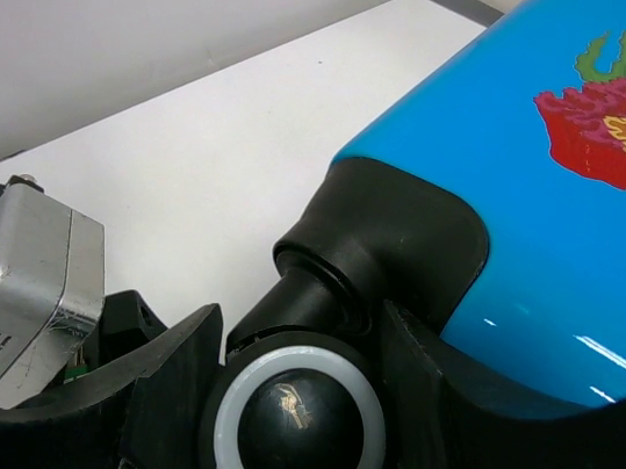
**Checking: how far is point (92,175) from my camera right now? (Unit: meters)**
0.515 m

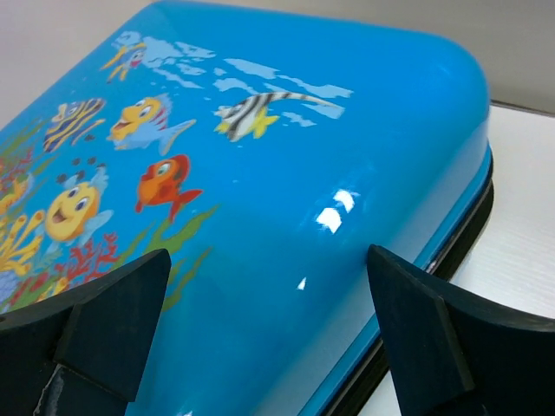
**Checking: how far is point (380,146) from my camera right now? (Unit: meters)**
0.163 m

